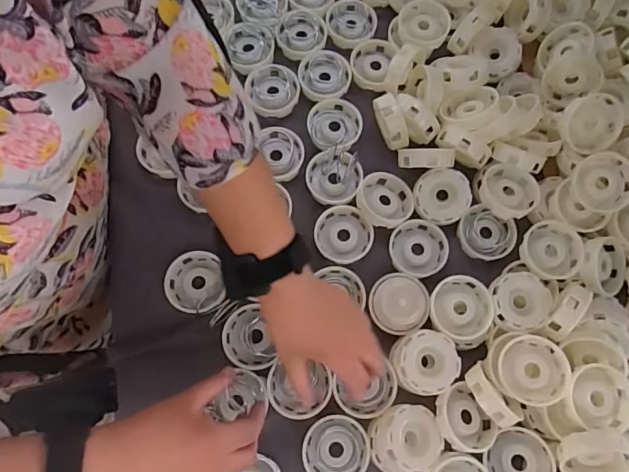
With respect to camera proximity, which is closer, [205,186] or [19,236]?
[19,236]

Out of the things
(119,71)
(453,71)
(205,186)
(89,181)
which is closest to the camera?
(119,71)

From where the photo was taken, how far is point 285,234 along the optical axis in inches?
14.30

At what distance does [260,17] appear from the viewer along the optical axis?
607mm

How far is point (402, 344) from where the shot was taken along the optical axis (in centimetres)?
45.4

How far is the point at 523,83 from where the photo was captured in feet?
1.90

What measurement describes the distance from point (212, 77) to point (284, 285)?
0.533 ft

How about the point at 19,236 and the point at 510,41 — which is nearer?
the point at 19,236

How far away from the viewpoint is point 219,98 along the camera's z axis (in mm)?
310

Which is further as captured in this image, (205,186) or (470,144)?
(470,144)

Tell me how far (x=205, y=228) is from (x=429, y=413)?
31.4 centimetres

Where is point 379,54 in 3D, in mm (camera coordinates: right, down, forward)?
(92, -254, 620)

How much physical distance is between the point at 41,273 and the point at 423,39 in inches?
20.83

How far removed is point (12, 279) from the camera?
0.27m

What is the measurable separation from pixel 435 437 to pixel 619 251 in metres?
0.30

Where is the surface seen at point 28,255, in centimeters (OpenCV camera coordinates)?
(-16.7, 1.1, 27.4)

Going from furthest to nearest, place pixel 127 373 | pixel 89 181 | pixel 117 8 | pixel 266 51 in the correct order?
pixel 266 51 → pixel 127 373 → pixel 89 181 → pixel 117 8

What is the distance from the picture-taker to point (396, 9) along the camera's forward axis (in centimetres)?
63.2

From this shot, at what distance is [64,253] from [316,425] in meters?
0.29

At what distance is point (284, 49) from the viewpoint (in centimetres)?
61.7

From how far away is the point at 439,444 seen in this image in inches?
16.98

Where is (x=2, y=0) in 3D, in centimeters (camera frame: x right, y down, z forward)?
(-12.4, -9.4, 18.8)

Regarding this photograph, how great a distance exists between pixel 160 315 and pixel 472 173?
1.332 feet
